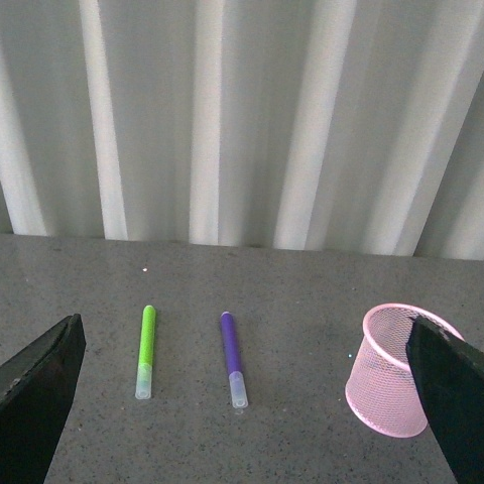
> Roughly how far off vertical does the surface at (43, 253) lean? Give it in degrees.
90
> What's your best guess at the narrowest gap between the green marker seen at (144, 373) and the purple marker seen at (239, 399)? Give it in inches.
3.2
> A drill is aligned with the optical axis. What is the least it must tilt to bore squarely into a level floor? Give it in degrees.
60
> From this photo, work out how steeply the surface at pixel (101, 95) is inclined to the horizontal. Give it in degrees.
85
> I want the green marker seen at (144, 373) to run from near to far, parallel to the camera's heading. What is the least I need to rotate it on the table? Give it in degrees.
11
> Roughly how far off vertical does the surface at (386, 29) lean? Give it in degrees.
7
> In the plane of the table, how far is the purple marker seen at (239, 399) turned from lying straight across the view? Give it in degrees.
81
